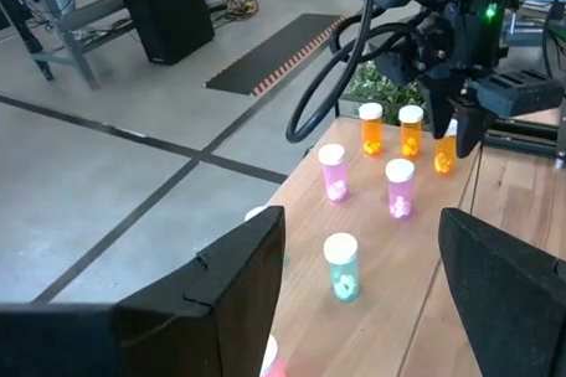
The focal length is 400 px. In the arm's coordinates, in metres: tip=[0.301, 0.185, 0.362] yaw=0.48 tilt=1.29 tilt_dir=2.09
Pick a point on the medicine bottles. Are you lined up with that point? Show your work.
Medicine bottles: at (399, 189)
Going straight down, the gripper lands: below the image
Offset right in the image ≈ 0.030 m
Offset up in the image ≈ 0.219 m
Image right, in the arm's axes = (cos(yaw), sin(yaw)) = (cos(0.48), sin(0.48)) = (0.887, 0.462)
Image up, in the arm's axes = (-sin(yaw), cos(yaw)) = (-0.462, 0.887)
Move = offset right * image right + offset up * image up = 0.030 * (0.887, 0.462) + 0.219 * (-0.462, 0.887) = (-0.075, 0.208) m
Goal = tip + move = (0.301, 0.185) + (-0.075, 0.208) = (0.226, 0.393) m
Length of the move = sqrt((-0.075)^2 + 0.208^2) = 0.221 m
Lined up (within 0.02 m)? 0.221 >= 0.02, so no
